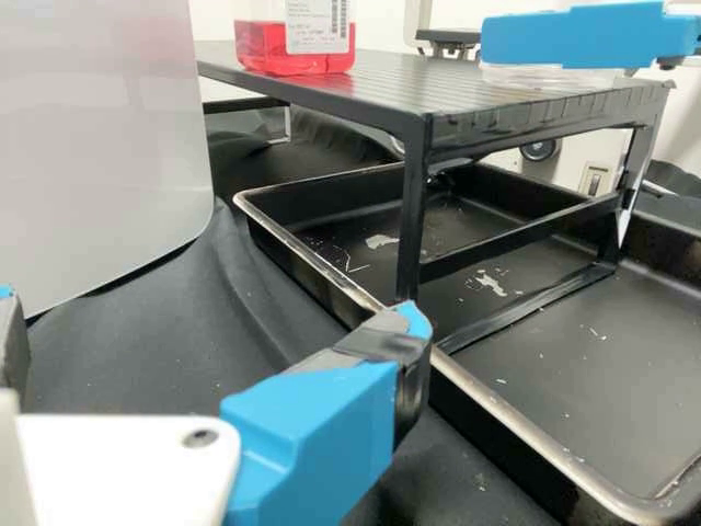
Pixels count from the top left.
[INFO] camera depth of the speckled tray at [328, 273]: 0.335m
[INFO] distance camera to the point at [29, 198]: 0.320m
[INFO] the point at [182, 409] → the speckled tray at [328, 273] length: 0.125m
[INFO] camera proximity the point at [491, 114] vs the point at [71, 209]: The point at [491, 114]
